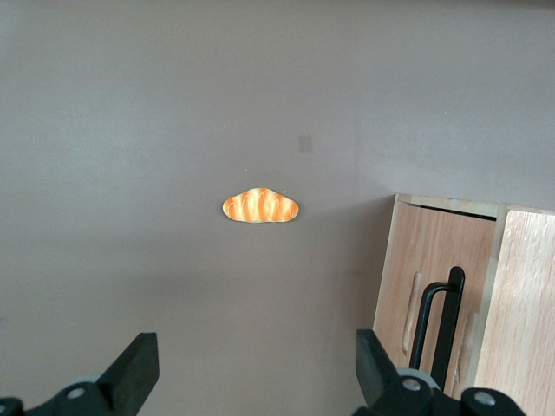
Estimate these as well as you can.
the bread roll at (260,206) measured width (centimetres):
6
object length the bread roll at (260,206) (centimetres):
14
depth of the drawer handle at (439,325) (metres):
0.40
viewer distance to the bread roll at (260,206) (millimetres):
594
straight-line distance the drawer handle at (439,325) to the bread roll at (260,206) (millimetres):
330
